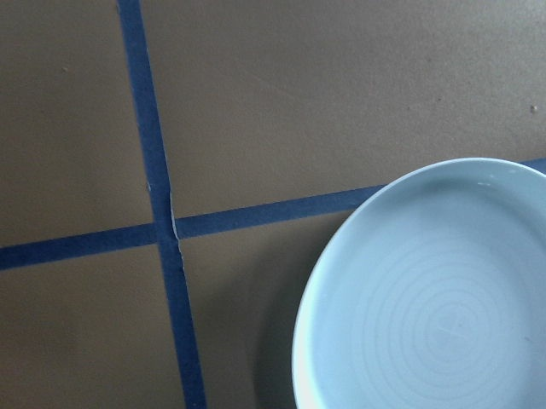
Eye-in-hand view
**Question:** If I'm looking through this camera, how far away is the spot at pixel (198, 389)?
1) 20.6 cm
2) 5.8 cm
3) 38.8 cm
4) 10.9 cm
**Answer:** 1

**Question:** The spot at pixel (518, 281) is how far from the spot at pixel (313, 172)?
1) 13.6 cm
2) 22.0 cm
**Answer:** 1

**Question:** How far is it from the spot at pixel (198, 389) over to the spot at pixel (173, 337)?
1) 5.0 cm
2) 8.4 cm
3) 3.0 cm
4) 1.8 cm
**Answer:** 3

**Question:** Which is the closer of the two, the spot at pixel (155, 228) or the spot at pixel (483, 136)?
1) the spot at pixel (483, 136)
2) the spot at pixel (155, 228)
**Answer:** 2

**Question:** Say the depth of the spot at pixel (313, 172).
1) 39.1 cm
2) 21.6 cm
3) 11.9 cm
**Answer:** 2

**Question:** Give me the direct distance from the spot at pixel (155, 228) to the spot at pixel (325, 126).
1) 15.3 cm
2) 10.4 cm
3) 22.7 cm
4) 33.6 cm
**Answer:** 2

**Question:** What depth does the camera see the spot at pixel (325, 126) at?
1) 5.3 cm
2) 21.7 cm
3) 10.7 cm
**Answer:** 2

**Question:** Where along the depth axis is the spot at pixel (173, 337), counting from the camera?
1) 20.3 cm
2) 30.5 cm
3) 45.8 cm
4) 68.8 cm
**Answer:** 1

